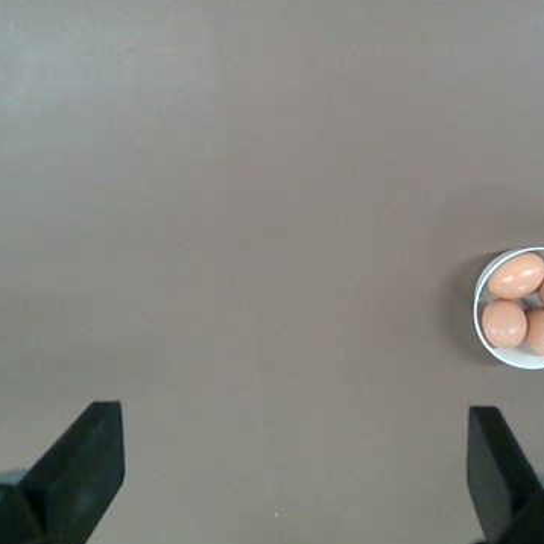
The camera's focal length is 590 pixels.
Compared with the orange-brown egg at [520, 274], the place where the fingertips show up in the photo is lower.
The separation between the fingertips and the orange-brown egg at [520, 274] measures 42 centimeters.
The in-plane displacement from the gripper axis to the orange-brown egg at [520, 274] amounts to 18 centimeters to the right and 5 centimeters down.
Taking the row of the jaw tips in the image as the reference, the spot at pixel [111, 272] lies above it.
